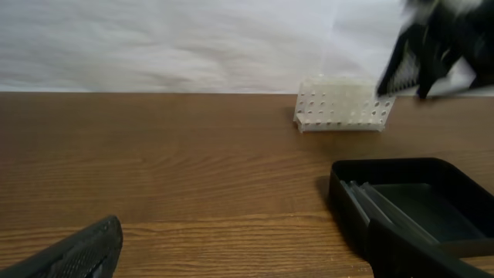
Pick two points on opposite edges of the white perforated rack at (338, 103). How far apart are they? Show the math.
True size ~ 18.4 cm
Edge pixels: (296, 104), (393, 103)
Apparent size = sqrt((393 - 296)**2 + (104 - 103)**2) = 97 px
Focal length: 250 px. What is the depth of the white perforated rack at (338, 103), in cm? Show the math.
Distance = focal length * true size / apparent size = 250 * 18.4 / 97 = 47.4 cm
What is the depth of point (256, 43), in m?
0.569
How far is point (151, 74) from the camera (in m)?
0.580
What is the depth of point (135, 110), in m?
0.518
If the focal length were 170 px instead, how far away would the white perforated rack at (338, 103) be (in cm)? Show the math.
Distance = focal length * true size / apparent size = 170 * 18.4 / 97 = 32.2 cm
